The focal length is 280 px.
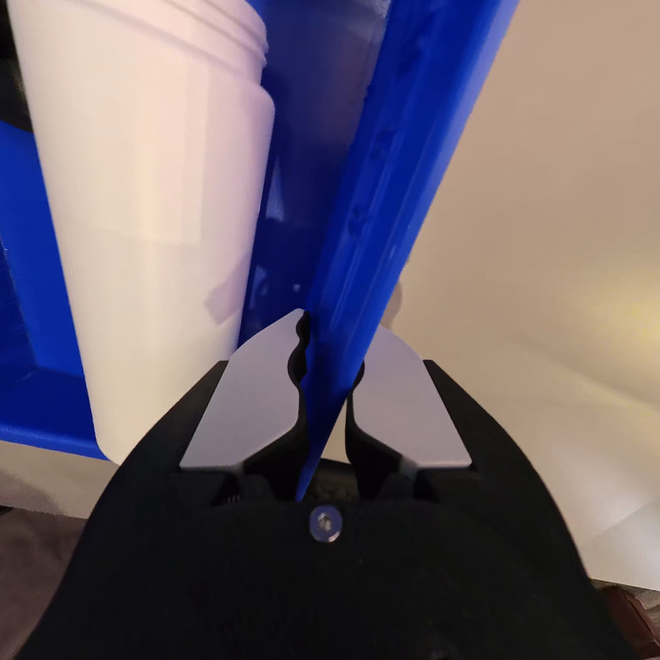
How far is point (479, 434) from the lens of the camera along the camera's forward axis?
71 mm

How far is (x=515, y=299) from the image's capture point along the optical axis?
17.8cm

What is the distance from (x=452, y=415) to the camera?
0.250 feet

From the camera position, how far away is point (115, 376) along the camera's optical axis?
0.124 metres

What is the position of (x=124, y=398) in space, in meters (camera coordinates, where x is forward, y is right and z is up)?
(0.131, -0.097, -0.032)

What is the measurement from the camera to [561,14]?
11.6 cm

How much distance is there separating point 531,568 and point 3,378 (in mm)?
287

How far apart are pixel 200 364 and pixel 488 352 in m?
0.188

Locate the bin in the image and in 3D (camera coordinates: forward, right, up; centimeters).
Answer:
(393,178), at (7.9, 1.8, 4.3)

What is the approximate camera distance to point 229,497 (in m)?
0.062

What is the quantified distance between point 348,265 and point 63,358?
22.9 centimetres

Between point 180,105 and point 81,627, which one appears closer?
point 81,627

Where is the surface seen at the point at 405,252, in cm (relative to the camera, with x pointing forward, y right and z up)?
(7.3, 2.0, 2.0)

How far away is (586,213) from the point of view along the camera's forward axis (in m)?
0.152

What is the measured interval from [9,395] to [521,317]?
1.137 ft

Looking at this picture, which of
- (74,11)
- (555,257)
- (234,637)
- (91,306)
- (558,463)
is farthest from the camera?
(558,463)

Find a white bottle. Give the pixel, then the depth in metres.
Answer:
(153, 178), 0.087 metres

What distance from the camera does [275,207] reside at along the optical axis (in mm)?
153

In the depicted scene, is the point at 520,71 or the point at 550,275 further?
the point at 550,275
